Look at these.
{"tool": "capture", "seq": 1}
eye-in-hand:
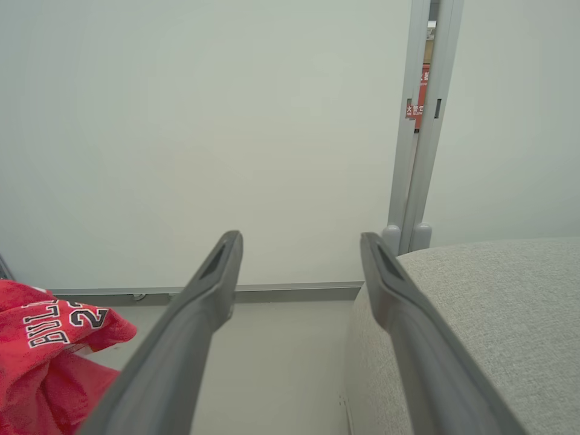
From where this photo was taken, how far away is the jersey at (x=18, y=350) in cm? about 20.3 centimeters
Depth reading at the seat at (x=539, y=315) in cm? about 25.0 centimeters
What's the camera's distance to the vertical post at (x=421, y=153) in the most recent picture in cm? about 59.3 centimeters
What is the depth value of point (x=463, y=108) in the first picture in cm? about 55.3 centimeters
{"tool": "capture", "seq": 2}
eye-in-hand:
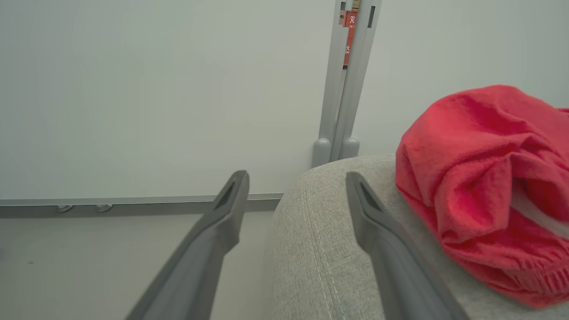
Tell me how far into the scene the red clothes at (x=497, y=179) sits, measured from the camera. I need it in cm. about 11.0 centimeters
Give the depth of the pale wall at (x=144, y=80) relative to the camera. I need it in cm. about 46.8 centimeters
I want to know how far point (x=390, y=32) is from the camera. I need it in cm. about 46.1 centimeters
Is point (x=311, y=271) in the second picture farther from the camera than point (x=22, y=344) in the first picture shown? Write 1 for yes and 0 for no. 0
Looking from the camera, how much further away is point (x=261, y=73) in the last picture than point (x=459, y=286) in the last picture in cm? about 34.8 centimeters
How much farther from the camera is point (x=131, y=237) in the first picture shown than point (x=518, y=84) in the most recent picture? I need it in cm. 16.4 centimeters
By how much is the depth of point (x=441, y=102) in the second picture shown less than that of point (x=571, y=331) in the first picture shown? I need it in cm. 6.2 centimeters
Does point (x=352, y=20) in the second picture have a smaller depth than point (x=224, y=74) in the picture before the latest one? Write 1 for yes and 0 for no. 1
